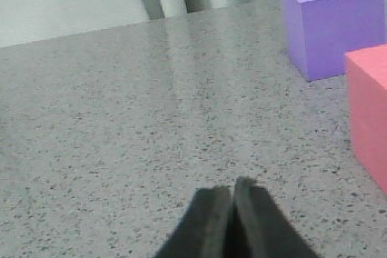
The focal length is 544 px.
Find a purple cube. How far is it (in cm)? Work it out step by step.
Position in the image: (331, 23)
Endpoints: (286, 35), (384, 16)
Size in the image = sqrt((384 - 286)^2 + (35 - 16)^2) = 100 px
Physical size ≈ 7.7 cm
Distance = focal length * physical size / size in the image = 544 * 7.7 / 100 = 41.9 cm
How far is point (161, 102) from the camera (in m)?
0.404
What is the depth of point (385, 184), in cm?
25.5
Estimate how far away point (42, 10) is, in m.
0.620
